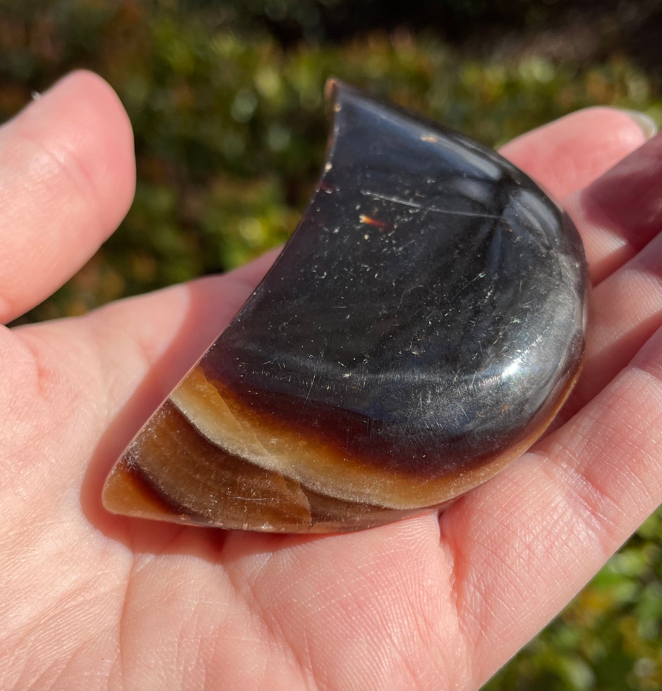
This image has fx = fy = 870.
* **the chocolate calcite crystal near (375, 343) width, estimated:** 5 cm
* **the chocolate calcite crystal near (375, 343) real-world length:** 7 cm
